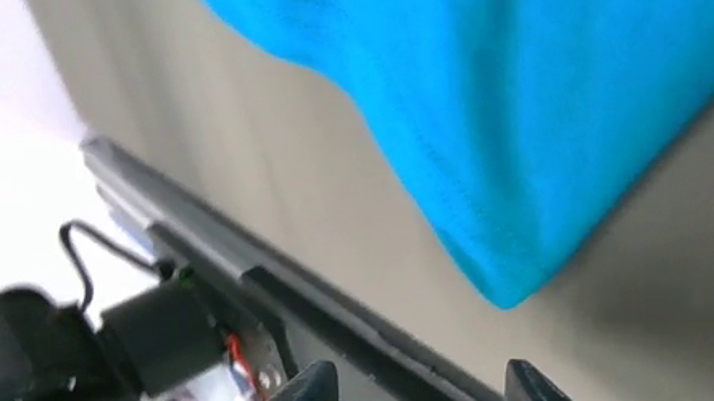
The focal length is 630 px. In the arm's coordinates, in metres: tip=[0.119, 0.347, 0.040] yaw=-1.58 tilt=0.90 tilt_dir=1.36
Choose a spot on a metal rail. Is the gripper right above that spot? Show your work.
Metal rail: at (244, 258)
Where the gripper would land: (515, 316)
Offset right in the picture ≈ -0.199 m
Offset up in the picture ≈ -0.105 m, ignoring height (the point only appears above the landing spot because of the viewpoint)
Picture right, in the arm's axes = (cos(yaw), sin(yaw)) = (cos(-1.58), sin(-1.58)) = (-0.009, -1.000)
Picture up, in the arm's axes = (-sin(yaw), cos(yaw)) = (1.000, -0.009)
Move = offset right * picture right + offset up * picture up = -0.199 * (-0.009, -1.000) + (-0.105) * (1.000, -0.009) = (-0.103, 0.200) m
Goal = tip + move = (0.119, 0.347) + (-0.103, 0.200) = (0.016, 0.547) m
Distance to move = sqrt((-0.103)^2 + 0.200^2) = 0.225 m
Lined up (within 0.02 m)? 0.225 >= 0.02, so no
